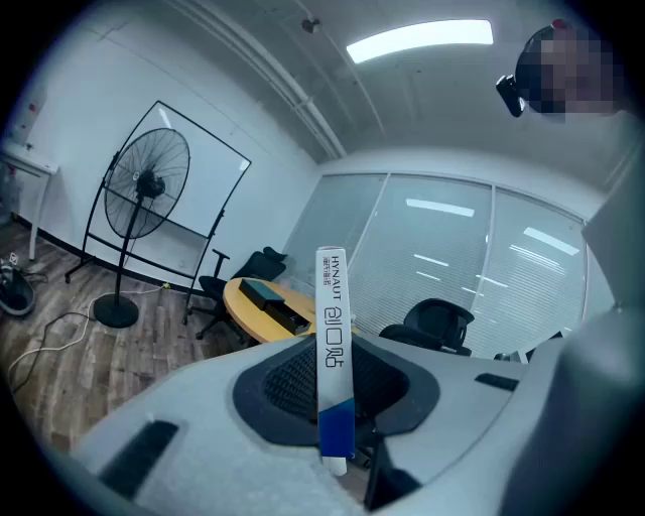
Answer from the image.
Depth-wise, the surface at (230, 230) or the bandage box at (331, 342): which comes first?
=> The bandage box at (331, 342)
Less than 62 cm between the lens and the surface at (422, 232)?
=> Nope
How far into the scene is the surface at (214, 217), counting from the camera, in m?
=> About 1.250 m
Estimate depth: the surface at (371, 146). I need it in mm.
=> About 1847 mm
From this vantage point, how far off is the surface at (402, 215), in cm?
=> About 134.3 cm
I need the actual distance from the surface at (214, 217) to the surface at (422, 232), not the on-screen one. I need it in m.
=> About 1.931 m
